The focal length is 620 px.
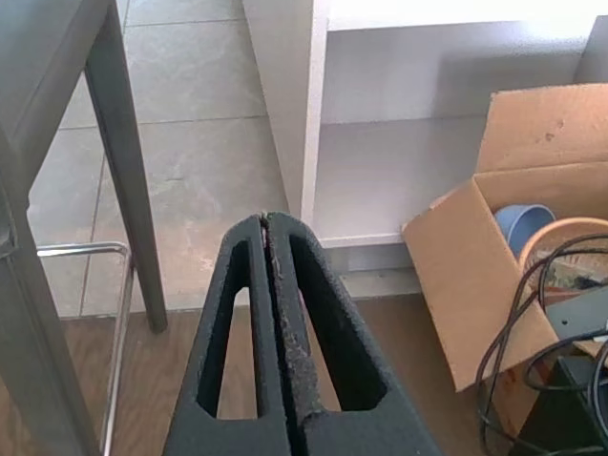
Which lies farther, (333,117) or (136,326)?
(333,117)

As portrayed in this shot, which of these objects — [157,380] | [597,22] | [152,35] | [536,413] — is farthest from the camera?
[152,35]

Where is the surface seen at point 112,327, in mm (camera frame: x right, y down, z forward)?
(-305, 159, 940)

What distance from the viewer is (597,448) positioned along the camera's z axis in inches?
20.30

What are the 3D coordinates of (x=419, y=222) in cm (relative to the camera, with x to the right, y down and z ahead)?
(16.1, -0.7, 90.3)

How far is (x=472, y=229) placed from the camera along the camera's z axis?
815 mm

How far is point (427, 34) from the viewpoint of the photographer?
110.8cm

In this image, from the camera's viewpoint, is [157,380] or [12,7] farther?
[157,380]

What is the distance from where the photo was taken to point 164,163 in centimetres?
129.7

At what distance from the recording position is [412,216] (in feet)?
3.232

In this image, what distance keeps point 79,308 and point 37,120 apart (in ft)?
2.222

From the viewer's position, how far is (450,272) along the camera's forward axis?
80.5 centimetres

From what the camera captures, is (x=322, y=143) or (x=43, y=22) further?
(x=322, y=143)

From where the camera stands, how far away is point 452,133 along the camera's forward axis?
1163mm

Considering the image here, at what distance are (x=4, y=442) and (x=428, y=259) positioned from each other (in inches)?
24.81

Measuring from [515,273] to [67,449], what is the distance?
1.726 feet

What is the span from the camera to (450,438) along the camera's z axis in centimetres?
83.9

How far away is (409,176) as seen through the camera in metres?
1.064

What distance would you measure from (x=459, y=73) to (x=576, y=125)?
34.9cm

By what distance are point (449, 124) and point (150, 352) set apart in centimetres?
68.6

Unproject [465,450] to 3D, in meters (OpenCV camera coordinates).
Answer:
(0.208, 0.292, 0.822)

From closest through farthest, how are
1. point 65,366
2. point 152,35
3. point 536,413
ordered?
1. point 65,366
2. point 536,413
3. point 152,35

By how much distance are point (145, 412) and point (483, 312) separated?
0.466 m
